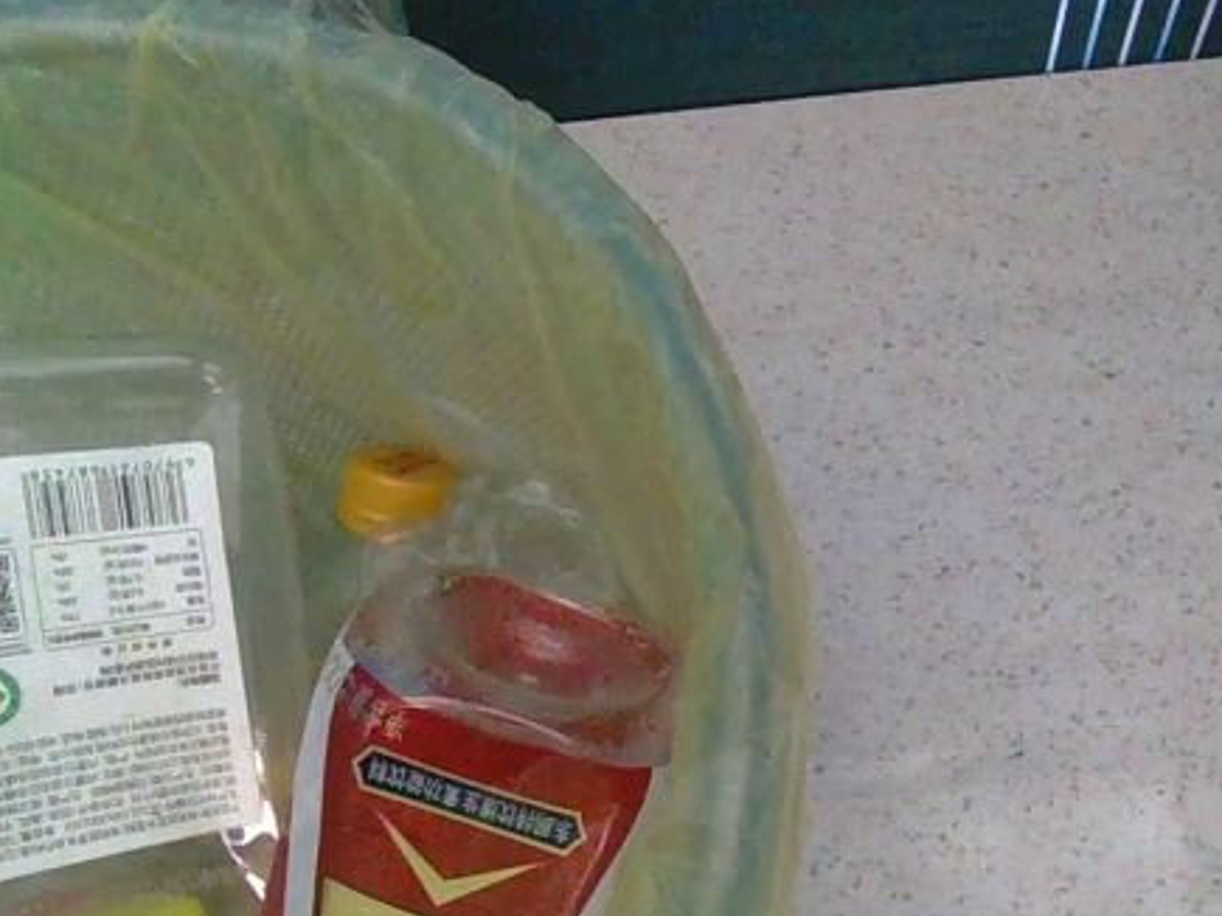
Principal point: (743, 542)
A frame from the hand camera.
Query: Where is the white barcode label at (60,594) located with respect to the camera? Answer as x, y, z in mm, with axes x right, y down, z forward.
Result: (-140, 11, 223)
